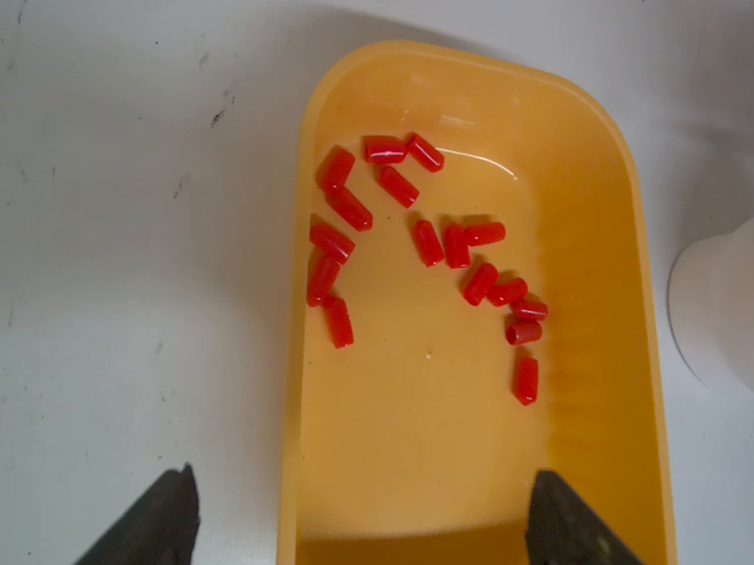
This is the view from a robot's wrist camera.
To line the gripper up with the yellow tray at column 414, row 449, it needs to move three centimetres to the right.
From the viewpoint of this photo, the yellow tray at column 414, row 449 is twenty-two centimetres away.
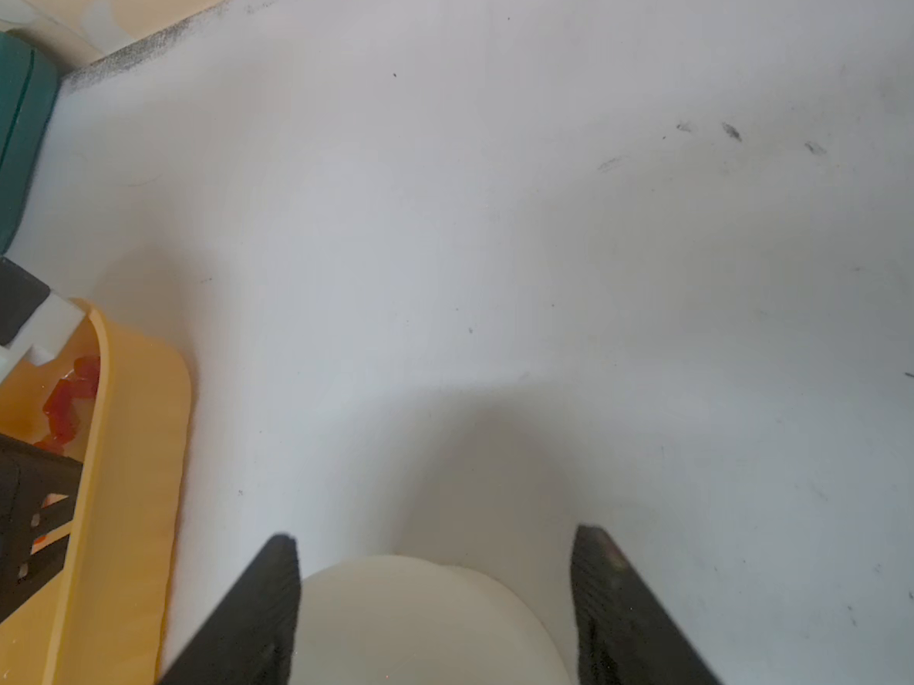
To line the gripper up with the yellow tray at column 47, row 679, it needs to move sixteen centimetres to the left.
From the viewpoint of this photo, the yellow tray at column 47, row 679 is twenty-one centimetres away.
